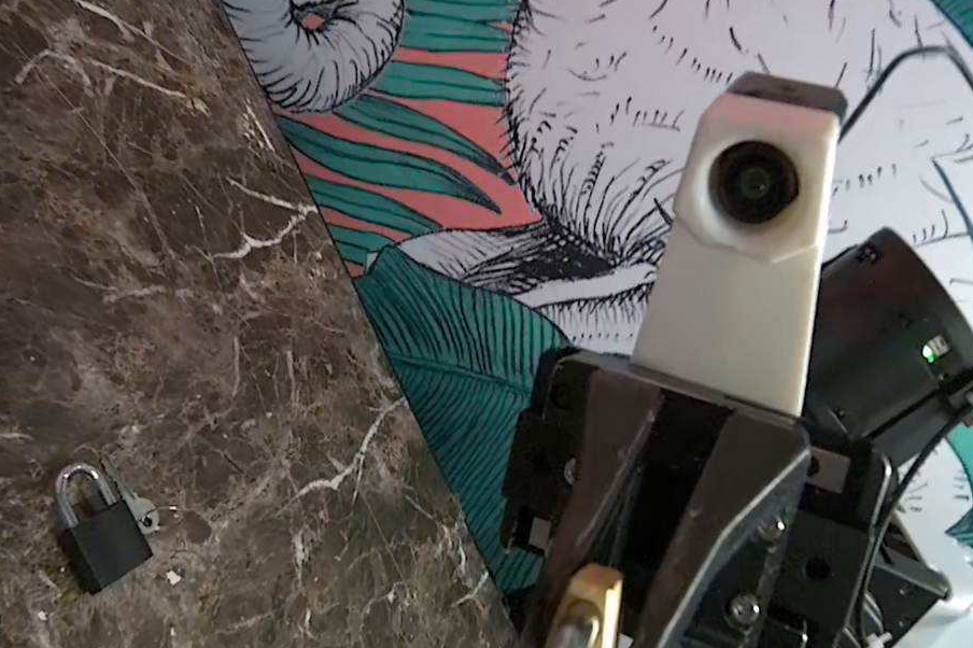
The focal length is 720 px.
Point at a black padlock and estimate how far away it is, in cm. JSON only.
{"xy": [104, 534], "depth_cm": 31.0}
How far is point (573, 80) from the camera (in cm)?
67.1
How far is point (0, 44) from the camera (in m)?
0.382
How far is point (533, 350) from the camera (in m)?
0.718
